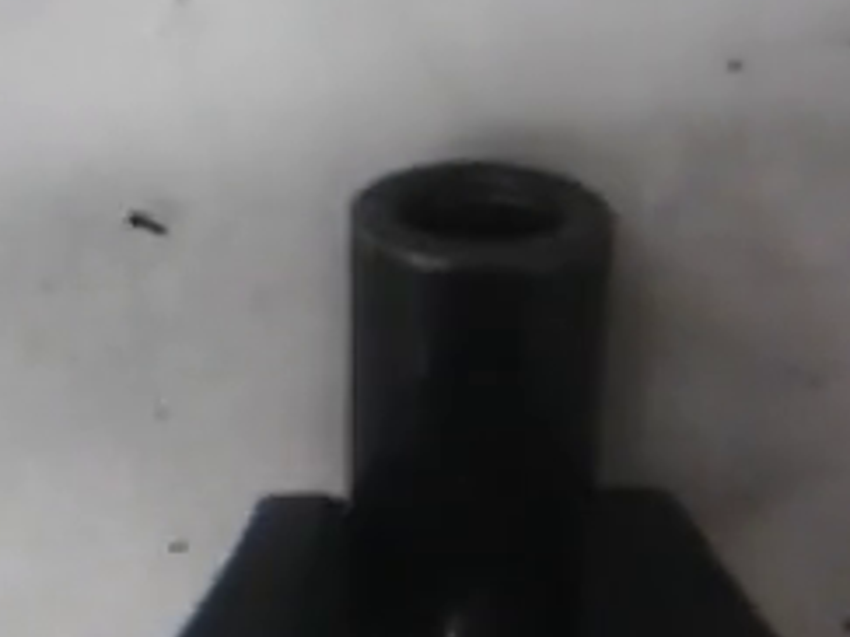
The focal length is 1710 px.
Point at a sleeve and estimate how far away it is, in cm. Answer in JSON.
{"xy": [477, 306], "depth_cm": 10.7}
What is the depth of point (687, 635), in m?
0.094
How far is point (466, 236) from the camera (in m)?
0.116
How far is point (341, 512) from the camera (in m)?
0.112
